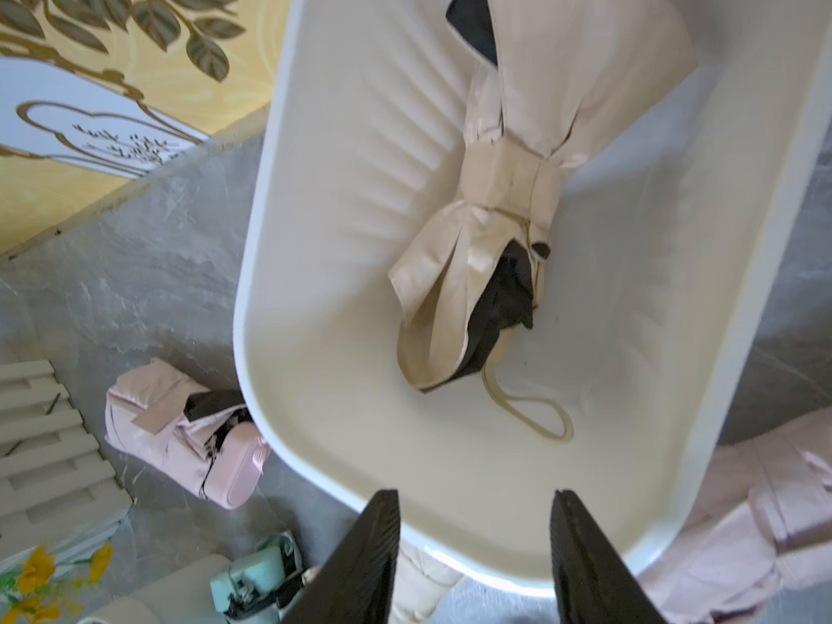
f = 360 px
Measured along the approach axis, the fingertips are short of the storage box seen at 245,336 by 6 cm.
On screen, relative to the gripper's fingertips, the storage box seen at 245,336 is higher.
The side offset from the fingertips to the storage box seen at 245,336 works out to 9 cm left.
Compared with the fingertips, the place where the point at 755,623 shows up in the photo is lower.
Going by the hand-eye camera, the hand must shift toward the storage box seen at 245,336 up.
